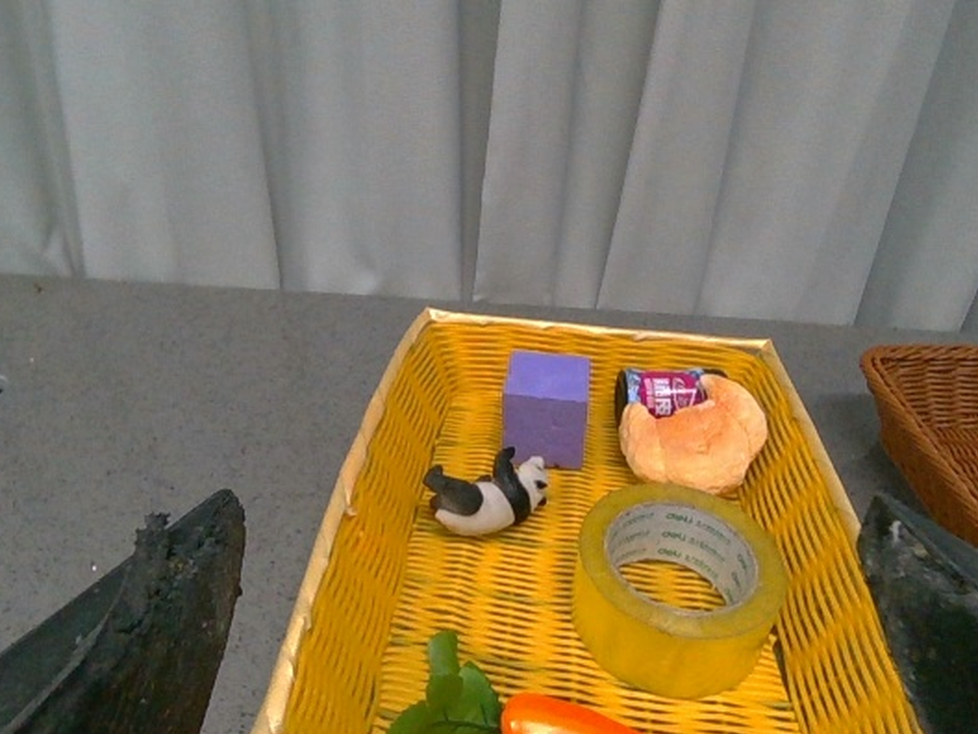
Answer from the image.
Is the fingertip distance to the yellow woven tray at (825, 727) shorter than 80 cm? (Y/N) Y
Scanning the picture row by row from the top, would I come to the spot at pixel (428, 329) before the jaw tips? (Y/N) Y.
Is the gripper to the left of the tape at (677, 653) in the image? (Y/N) Y
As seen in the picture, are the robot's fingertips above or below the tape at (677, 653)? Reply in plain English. The robot's fingertips appear above the tape at (677, 653) in the picture.
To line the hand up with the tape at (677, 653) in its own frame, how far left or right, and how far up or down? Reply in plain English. Aligning the claw with the tape at (677, 653) in the gripper's own frame takes 8.6 cm right and 22.3 cm down.
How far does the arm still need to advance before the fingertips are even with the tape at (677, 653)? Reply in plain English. Ignoring sideways offset, the tape at (677, 653) is ahead of the fingertips along the gripper's axis by 16.2 cm.
